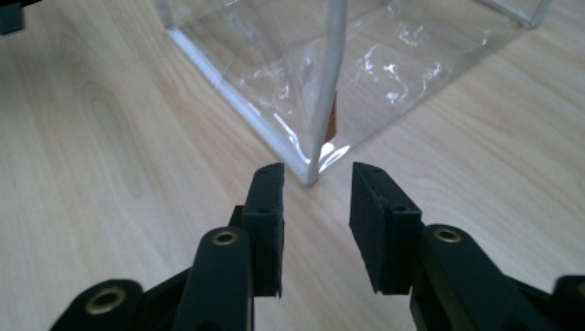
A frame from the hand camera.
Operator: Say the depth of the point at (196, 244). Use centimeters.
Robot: Approx. 18 centimeters.
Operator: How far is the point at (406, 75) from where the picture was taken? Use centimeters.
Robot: Approx. 23 centimeters.
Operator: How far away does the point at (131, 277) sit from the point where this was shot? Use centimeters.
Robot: Approx. 17 centimeters.
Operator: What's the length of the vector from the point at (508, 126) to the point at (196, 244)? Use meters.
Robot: Approx. 0.22 meters.
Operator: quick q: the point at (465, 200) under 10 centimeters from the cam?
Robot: No.
